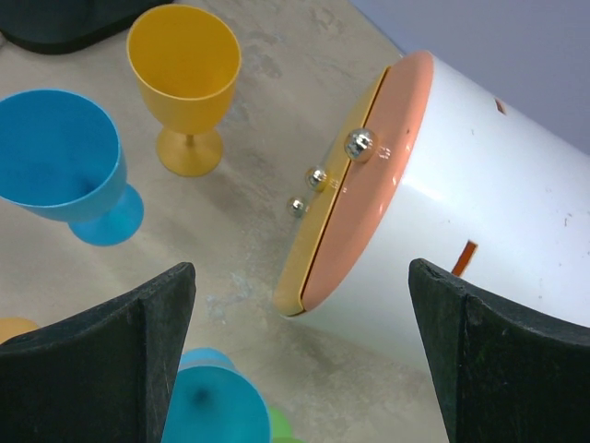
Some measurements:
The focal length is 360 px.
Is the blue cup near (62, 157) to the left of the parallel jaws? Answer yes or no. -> yes
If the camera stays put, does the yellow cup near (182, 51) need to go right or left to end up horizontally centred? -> right
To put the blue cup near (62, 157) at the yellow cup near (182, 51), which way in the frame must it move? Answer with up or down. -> up
